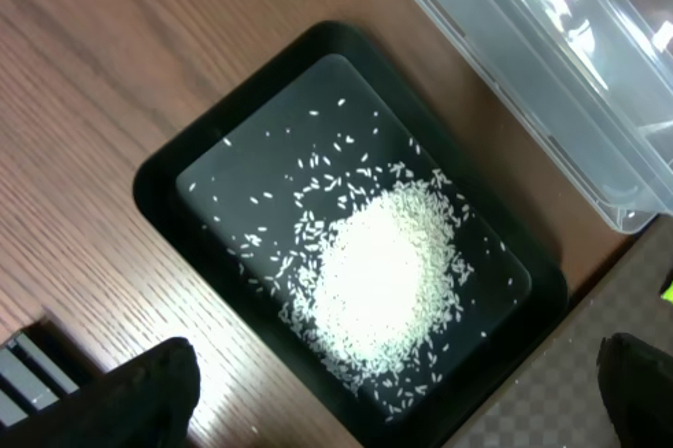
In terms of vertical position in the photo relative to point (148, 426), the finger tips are further up.
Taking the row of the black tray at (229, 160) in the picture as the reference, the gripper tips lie below it.
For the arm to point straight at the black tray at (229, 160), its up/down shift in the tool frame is 4 cm down.
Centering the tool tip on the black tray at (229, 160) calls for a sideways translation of 12 cm left.
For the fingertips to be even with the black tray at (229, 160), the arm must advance 24 cm.
